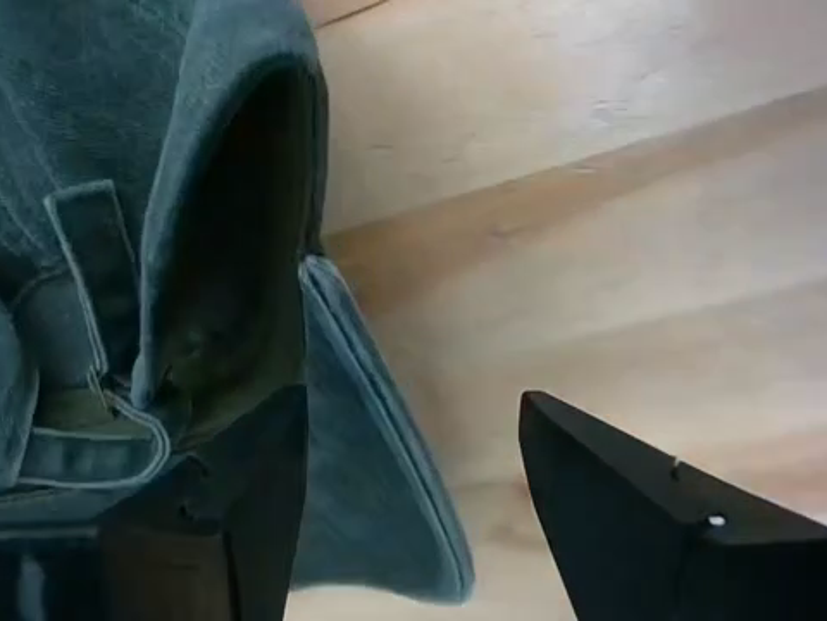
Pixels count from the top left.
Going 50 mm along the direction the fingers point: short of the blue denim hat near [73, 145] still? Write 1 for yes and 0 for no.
0

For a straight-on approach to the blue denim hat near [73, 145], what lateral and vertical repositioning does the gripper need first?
78 mm left and 49 mm up should do it.

